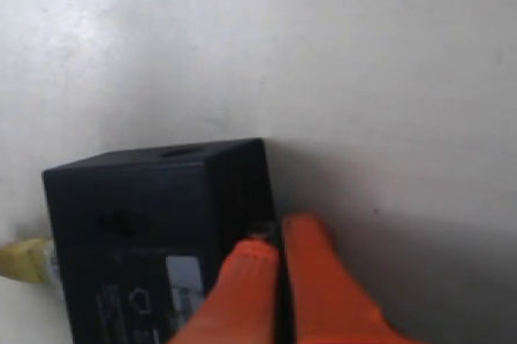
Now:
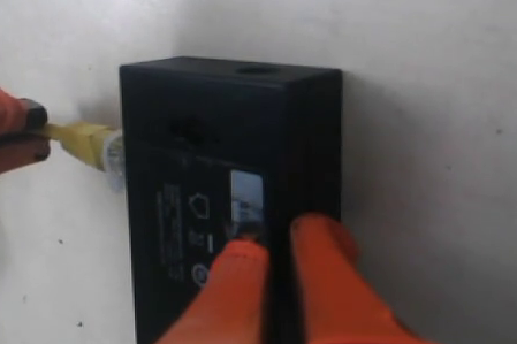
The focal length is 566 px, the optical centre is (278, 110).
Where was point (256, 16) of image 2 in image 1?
[154, 119]
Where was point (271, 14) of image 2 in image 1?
[167, 116]
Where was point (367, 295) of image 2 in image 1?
on the gripper
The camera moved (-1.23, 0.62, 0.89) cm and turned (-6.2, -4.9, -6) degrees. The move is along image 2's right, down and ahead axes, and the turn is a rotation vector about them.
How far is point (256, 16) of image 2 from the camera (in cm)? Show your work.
In image 1: (154, 119)
Lens distortion: small
With the camera's turn undone = (154, 119) rotated by (6.2, 4.9, 6) degrees = (206, 48)
Shift in x = 206 - 256 = -50 px
Pixels from centre = 206 - 278 = -72 px
Depth = (focal length * move right - pixels from centre * move ahead) / shift = (566 * (-1.23) - (-72) * 0.89) / (-50) = (-696.18 - (-64.08)) / (-50) = -632.1 / (-50) = 12.6 cm
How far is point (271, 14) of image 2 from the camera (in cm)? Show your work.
In image 1: (167, 116)
Lens distortion: small
With the camera's turn undone = (167, 116) rotated by (6.2, 4.9, 6) degrees = (219, 46)
Shift in x = 219 - 271 = -52 px
Pixels from centre = 219 - 278 = -59 px
Depth = (focal length * move right - pixels from centre * move ahead) / shift = (566 * (-1.23) - (-59) * 0.89) / (-52) = (-696.18 - (-52.51)) / (-52) = -643.67 / (-52) = 12.4 cm
